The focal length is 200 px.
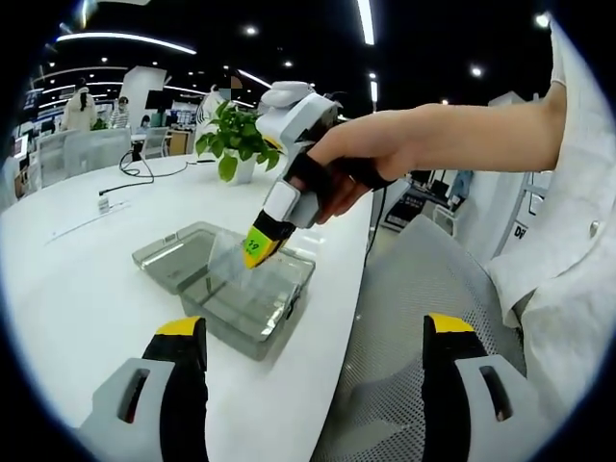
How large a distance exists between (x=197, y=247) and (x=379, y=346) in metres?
0.300

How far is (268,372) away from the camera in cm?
17.0

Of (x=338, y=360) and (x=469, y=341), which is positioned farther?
(x=338, y=360)

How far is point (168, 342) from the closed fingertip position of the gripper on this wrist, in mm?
86

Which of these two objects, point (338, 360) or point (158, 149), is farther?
point (158, 149)

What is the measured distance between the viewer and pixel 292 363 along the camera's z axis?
18.8 centimetres

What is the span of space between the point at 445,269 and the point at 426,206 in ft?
9.312

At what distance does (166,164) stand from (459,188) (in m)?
3.079

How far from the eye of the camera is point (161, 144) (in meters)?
2.233

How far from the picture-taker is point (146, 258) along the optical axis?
21.9cm

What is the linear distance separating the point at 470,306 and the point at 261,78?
6.081 metres

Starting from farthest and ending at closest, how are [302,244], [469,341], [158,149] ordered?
[158,149] → [302,244] → [469,341]

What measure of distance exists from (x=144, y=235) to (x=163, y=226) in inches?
2.02

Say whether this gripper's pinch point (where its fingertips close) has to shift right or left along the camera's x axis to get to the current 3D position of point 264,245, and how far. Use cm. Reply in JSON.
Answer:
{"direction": "left", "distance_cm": 4.8}

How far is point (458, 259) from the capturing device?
0.214 m

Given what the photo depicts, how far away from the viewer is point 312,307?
0.912 ft

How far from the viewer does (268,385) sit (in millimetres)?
155

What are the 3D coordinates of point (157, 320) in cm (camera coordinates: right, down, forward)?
(-18.6, 10.9, 17.1)

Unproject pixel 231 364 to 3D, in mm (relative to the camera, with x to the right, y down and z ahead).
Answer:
(-84, 140, 165)

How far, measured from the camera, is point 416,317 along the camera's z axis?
0.203 m

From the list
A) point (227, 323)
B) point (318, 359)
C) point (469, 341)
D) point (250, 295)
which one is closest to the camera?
point (469, 341)

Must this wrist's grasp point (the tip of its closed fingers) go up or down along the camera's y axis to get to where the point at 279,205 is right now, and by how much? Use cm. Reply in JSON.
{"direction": "up", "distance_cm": 7.9}

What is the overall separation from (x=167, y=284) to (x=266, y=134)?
0.679 ft

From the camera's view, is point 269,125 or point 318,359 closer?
point 269,125

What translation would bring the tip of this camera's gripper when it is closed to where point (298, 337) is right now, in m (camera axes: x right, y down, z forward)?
(-0.020, 0.073, 0.108)

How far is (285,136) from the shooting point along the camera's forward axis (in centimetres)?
17.0

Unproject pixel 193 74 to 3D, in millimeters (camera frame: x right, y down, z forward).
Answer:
(-3257, -4270, 3596)
